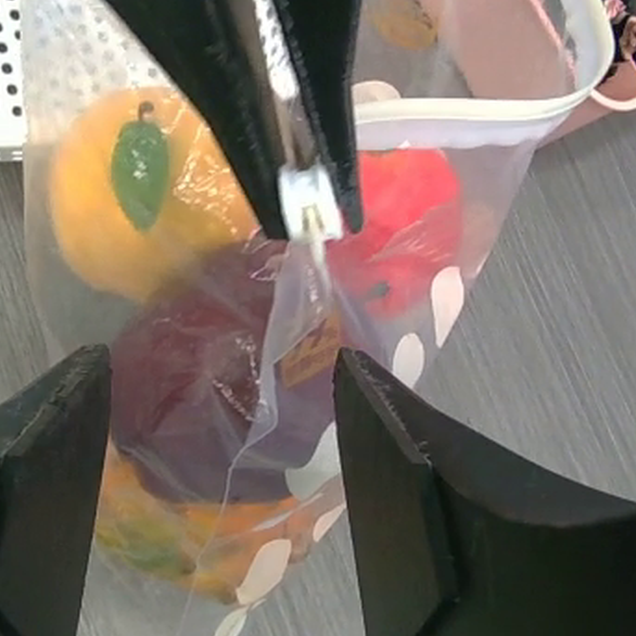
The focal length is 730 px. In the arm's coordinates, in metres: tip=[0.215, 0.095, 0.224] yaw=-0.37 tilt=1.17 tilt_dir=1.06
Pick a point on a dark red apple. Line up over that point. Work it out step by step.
Dark red apple: at (186, 358)
Spot straight below the gripper: (156, 401)
Error right in the picture: about 0.006 m
Error up in the picture: about 0.011 m
Picture right, in the arm's axes = (cos(yaw), sin(yaw)) = (cos(-0.37), sin(-0.37)) = (0.932, -0.362)
Picture up, in the arm's axes = (-sin(yaw), cos(yaw)) = (0.362, 0.932)
Move = error right * picture right + error up * picture up = 0.006 * (0.932, -0.362) + 0.011 * (0.362, 0.932) = (0.010, 0.008) m
New position = tip + move = (0.215, 0.095) + (0.010, 0.008) = (0.225, 0.103) m
Distance to move = sqrt(0.010^2 + 0.008^2) = 0.013 m
Lined up before the move (within 0.02 m)? 0.013 < 0.02, so yes
